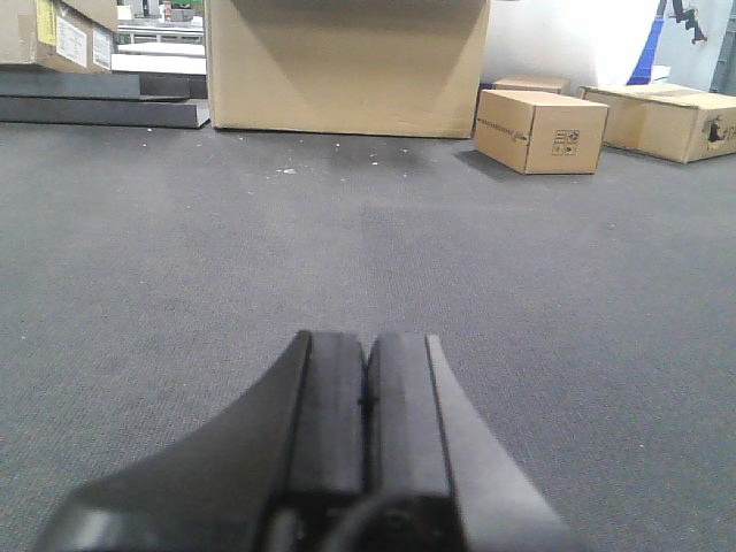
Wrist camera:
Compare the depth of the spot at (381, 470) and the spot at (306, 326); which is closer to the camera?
the spot at (381, 470)
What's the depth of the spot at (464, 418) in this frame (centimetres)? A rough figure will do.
9 cm
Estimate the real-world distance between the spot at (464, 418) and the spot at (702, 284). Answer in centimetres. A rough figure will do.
49 cm
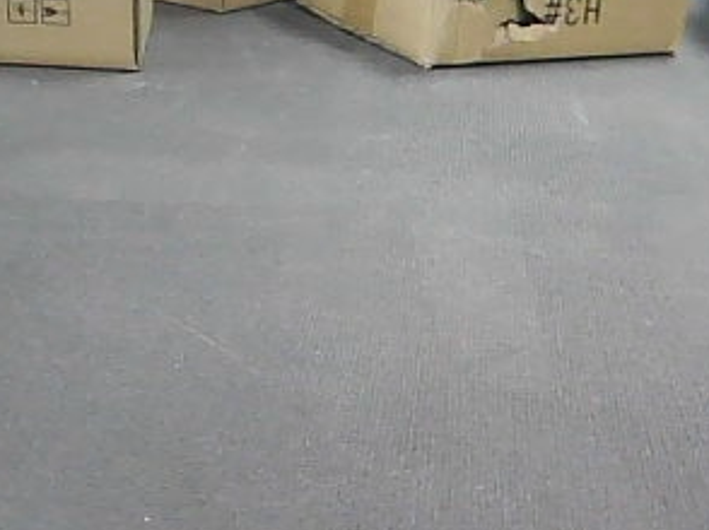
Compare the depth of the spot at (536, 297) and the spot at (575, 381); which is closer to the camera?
the spot at (575, 381)
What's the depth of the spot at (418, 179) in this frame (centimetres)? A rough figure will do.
67 cm
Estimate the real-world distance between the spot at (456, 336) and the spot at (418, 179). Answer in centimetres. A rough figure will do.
19 cm
